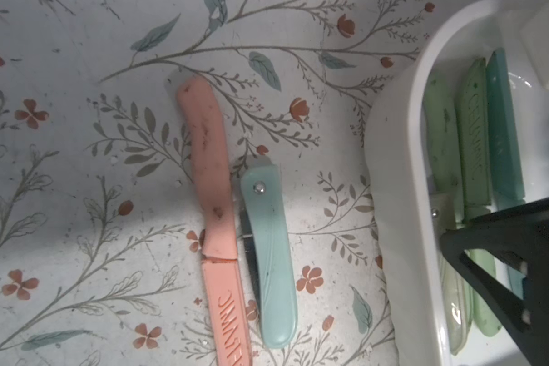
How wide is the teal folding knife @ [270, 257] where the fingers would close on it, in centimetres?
2.4 centimetres
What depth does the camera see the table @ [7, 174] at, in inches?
5.5 inches
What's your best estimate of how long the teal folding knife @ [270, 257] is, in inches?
3.8 inches
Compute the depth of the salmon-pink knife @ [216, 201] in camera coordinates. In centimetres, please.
15.6 centimetres
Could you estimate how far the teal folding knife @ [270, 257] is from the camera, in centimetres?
16.6 centimetres
